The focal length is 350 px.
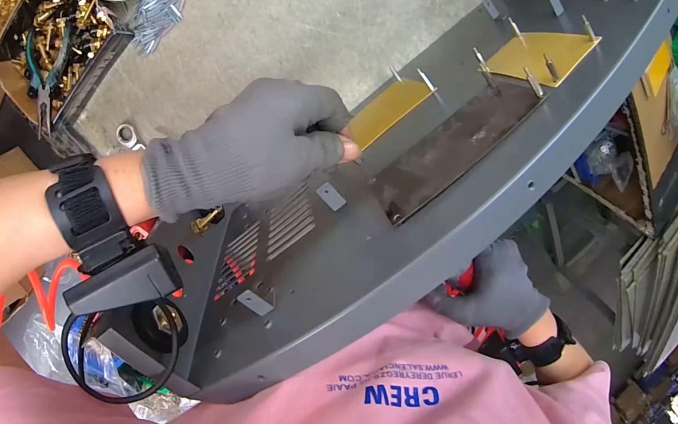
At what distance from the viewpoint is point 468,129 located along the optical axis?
216mm

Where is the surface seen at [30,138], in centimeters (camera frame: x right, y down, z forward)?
(-49.1, -9.6, 37.8)

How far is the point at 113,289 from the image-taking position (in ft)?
0.50

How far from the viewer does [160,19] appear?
0.35m

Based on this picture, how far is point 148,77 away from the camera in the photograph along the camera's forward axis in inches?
15.01

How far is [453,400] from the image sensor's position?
0.22 meters

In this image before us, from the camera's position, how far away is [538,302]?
296 millimetres

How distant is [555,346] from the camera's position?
0.29 meters

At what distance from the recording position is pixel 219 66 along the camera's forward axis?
15.45 inches

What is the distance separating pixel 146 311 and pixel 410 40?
434 mm

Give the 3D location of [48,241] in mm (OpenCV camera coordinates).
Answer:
(-139, 21, 124)

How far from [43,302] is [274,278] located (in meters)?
0.20

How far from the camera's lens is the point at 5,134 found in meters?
0.36

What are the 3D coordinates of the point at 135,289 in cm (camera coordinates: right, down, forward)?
(-10.7, 4.6, 15.9)
